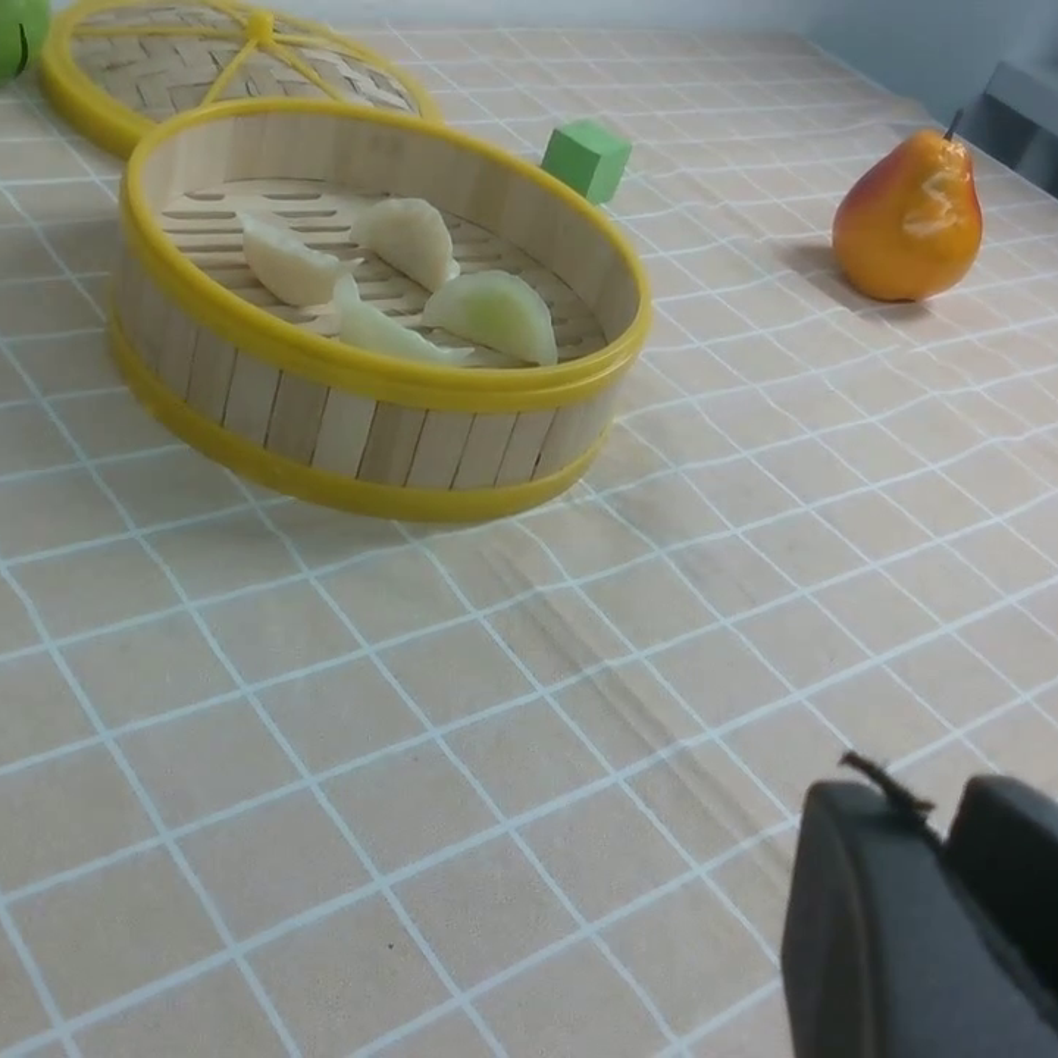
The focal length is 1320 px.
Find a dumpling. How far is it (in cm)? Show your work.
Pixel: (401, 232)
Opposite edges: (368, 207), (457, 266)
Apparent span = √((457 - 368)² + (266 - 207)²) = 107 px
Physical span ≈ 4.9 cm
Distance = focal length · physical span / apparent span = 1320 · 4.9 / 107 = 60.4 cm
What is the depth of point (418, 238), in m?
0.582
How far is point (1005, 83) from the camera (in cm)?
129.5
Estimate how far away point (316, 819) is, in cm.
38.9
